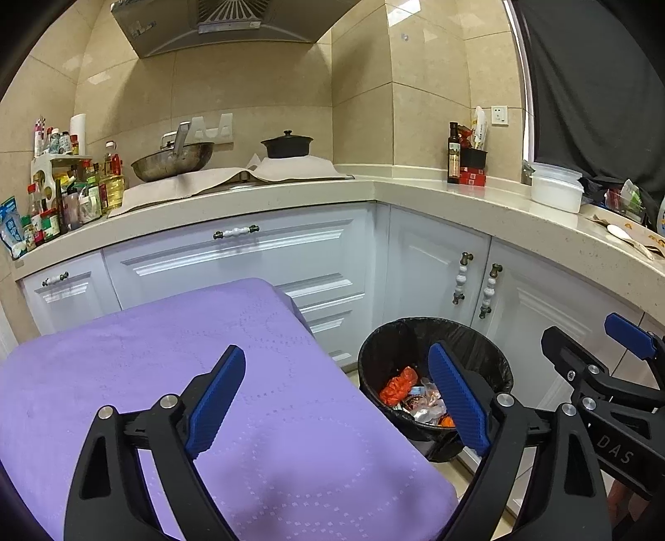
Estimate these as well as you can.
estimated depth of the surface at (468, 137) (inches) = 30.6
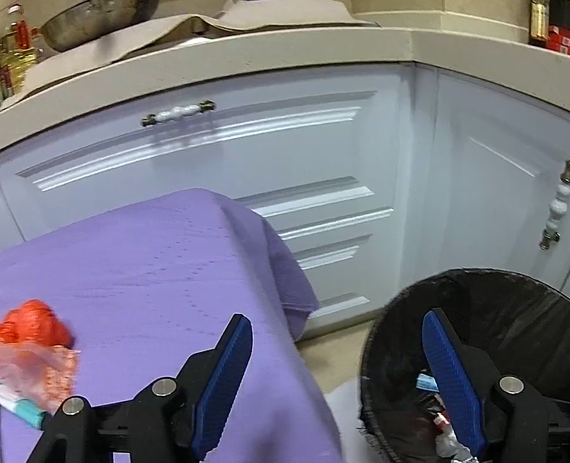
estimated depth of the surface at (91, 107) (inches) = 17.1
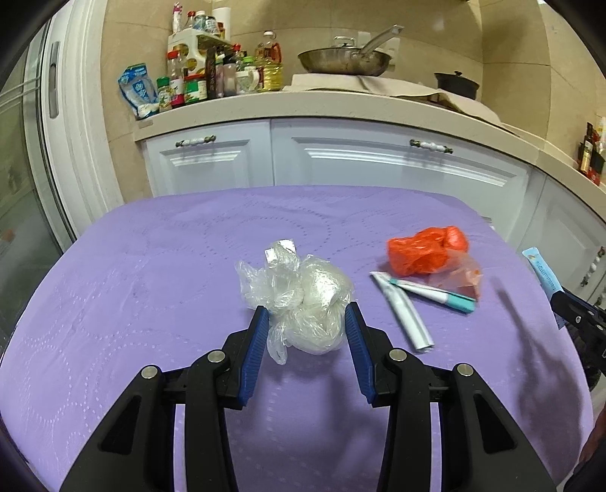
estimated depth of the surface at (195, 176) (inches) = 22.4
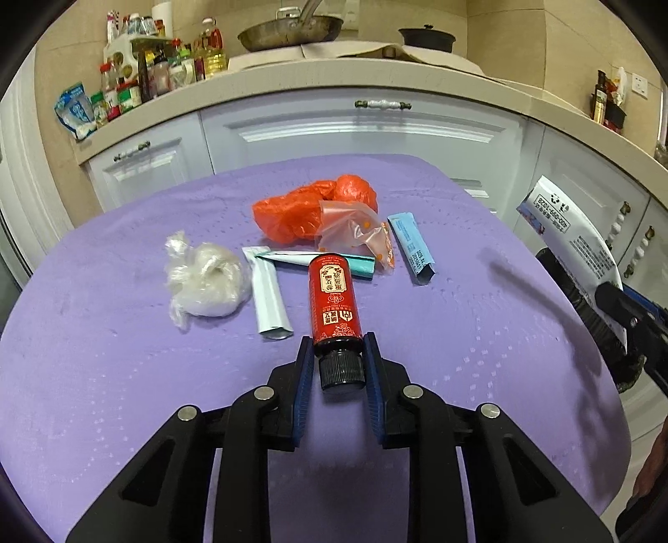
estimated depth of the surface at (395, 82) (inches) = 15.5
